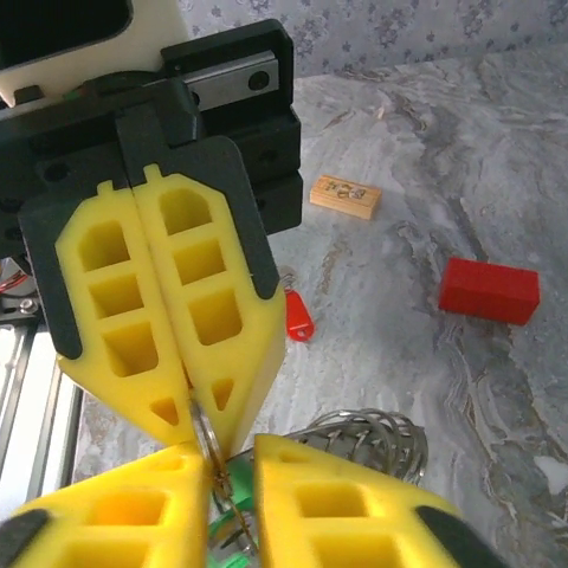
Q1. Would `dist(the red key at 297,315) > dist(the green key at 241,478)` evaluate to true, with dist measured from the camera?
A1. Yes

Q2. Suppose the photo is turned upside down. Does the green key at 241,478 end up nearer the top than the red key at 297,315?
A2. Yes

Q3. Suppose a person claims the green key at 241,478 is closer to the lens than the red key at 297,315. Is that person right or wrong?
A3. Right

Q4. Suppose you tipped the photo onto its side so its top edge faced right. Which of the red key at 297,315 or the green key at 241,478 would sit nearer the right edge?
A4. The red key

